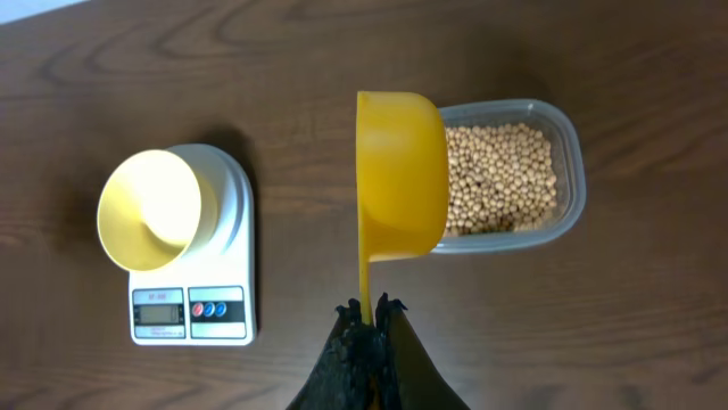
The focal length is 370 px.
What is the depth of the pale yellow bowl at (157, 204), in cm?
36.3
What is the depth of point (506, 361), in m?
0.335
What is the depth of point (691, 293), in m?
0.311
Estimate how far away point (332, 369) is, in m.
0.069
